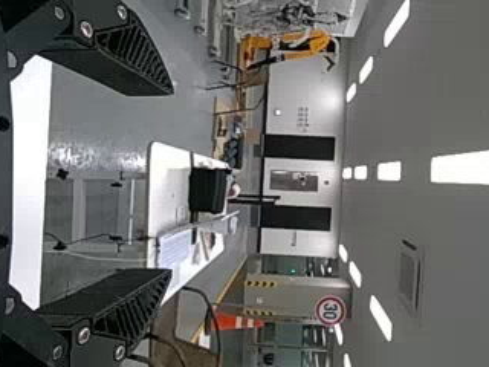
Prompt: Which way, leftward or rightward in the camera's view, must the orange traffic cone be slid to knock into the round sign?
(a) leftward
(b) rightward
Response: (b) rightward

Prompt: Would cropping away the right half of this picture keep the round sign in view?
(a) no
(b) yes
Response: (a) no

